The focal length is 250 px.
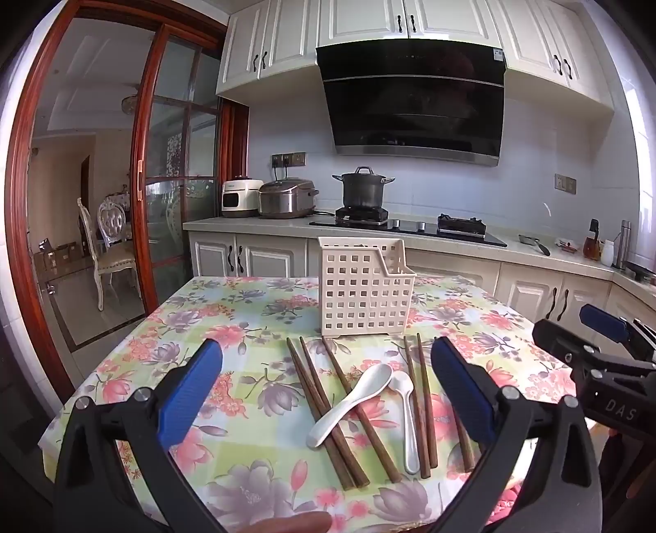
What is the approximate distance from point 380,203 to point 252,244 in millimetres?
617

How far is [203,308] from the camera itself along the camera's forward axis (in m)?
0.474

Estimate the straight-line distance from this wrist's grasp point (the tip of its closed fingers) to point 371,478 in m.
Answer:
0.157

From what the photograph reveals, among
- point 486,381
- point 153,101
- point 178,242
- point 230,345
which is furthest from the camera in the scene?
point 178,242

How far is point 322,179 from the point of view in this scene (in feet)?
4.946

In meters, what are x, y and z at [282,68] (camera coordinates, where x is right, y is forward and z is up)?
(-0.238, 1.030, 1.082)

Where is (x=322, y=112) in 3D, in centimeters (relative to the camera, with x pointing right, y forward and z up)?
(-2.8, 138.2, 99.5)

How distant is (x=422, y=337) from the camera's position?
0.398 metres

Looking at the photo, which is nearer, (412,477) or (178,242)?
(412,477)

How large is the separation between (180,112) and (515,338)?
1.882 meters

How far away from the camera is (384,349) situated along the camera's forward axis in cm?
36.7

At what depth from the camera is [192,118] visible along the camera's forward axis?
1277mm

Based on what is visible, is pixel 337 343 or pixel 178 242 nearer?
pixel 337 343

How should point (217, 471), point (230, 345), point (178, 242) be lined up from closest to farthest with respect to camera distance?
point (217, 471) → point (230, 345) → point (178, 242)

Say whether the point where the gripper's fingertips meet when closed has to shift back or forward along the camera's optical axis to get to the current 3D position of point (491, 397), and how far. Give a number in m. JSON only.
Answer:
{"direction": "back", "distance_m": 0.069}

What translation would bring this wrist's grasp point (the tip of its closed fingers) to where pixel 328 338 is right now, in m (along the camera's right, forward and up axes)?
(0.002, 0.265, -0.074)

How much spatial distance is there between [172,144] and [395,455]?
1.715m

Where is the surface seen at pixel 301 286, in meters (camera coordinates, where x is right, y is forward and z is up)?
(-0.062, 0.617, -0.041)

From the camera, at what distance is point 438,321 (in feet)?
1.474

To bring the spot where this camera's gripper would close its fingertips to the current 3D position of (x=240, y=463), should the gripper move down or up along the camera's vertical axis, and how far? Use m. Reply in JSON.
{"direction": "down", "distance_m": 0.143}

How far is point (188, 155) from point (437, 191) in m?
1.545

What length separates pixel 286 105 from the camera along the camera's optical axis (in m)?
1.452

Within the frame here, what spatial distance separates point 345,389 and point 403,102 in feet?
4.099

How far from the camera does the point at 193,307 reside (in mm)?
473

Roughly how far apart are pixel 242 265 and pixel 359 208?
614 millimetres

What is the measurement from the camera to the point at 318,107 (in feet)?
4.529
